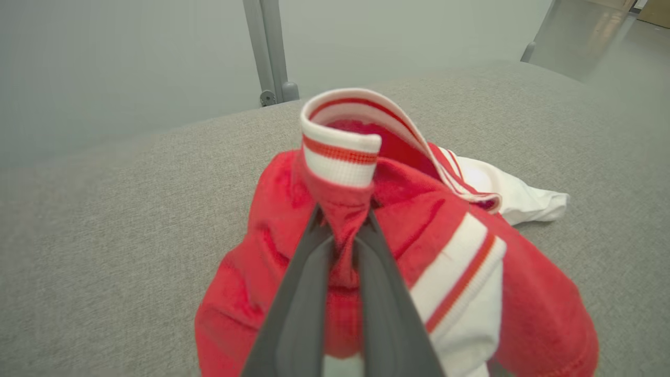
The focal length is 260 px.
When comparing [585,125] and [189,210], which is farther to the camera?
[585,125]

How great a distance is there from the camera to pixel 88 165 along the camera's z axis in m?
0.239

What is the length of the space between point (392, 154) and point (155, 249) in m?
0.173

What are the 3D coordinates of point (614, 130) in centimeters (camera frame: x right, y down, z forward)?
(35.9, -6.3, 31.2)

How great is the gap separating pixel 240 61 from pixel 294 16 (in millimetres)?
154

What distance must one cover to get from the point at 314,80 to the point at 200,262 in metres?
0.600

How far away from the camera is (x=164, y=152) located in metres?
0.253

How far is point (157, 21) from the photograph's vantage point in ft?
1.473

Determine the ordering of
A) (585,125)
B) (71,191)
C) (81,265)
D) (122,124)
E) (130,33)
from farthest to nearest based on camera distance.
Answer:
1. (122,124)
2. (130,33)
3. (585,125)
4. (71,191)
5. (81,265)

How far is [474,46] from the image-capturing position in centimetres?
81.6

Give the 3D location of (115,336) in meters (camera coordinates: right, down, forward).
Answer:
(-0.125, 0.089, 0.137)

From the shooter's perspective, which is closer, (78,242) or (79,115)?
(78,242)

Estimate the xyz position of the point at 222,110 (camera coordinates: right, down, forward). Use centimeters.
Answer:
(-27.2, -16.5, 60.8)

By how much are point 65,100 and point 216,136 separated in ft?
1.456

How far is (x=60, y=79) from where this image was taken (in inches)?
17.25

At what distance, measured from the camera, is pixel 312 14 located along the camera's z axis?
0.566 metres

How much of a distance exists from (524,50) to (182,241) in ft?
3.966

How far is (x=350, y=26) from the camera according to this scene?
2.031 feet

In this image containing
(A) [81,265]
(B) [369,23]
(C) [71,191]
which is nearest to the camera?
(A) [81,265]

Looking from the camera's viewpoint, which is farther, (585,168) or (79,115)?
(79,115)

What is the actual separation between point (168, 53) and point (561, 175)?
0.647m

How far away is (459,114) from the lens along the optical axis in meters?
0.313

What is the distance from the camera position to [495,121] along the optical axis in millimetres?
307
